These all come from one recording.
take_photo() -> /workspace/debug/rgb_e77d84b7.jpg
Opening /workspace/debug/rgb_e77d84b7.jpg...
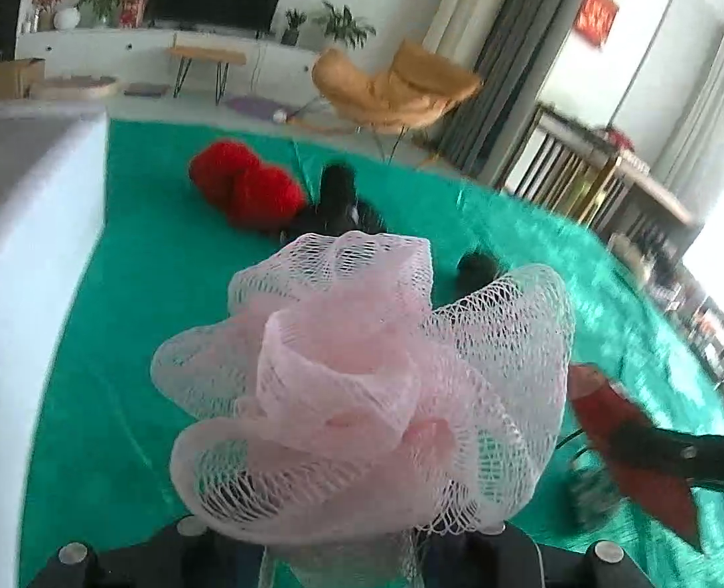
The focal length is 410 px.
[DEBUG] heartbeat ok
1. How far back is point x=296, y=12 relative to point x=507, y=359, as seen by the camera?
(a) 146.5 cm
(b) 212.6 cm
b
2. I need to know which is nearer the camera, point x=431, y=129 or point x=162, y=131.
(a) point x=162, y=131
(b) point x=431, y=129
a
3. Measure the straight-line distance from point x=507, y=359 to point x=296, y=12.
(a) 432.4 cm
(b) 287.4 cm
b
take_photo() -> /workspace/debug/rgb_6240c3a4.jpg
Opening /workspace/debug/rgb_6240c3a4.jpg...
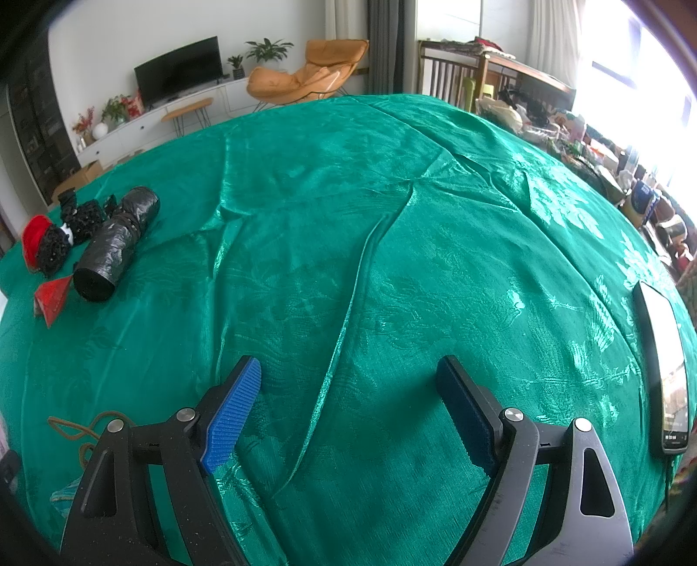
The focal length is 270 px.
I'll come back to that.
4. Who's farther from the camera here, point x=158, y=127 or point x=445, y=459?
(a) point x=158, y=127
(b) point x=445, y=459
a
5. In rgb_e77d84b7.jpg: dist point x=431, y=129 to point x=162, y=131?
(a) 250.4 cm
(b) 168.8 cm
a
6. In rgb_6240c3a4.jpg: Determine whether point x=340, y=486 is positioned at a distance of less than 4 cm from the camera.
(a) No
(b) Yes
a
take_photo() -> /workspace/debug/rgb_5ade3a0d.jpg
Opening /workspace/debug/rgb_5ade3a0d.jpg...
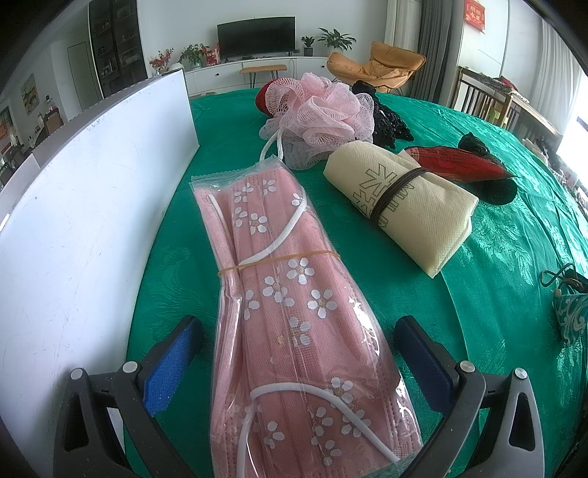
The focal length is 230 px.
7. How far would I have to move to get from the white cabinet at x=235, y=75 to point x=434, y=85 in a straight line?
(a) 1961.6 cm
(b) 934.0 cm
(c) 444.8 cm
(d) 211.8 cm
d
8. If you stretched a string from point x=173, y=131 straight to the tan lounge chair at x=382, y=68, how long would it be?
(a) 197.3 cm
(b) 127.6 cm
a
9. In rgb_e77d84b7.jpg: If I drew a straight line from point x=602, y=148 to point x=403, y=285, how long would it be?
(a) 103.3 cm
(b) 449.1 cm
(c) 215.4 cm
c
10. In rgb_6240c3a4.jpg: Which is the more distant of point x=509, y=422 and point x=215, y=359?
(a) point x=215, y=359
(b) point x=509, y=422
a
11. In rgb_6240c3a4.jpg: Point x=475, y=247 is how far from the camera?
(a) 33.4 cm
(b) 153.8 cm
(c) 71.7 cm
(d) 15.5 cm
d
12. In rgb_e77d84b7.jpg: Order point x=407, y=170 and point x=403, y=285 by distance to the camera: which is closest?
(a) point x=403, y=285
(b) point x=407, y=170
a
